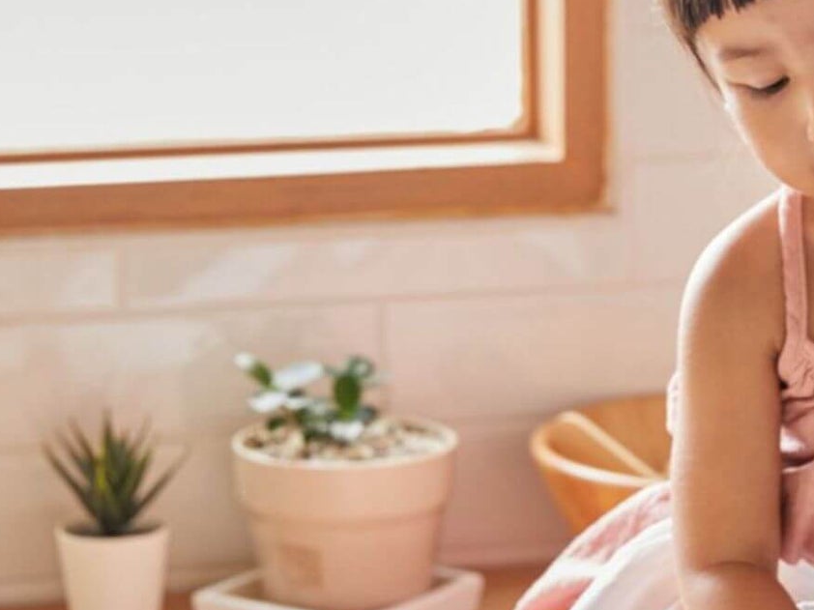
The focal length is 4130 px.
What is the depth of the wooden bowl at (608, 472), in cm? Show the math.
Edges: (533, 461), (664, 395)
Actual span ≈ 7.4 cm
Span in the image = √((664 − 533)² + (461 − 395)²) = 147 px
Depth = focal length × actual span ÷ span in the image = 4130 × 7.4 ÷ 147 = 207.9 cm
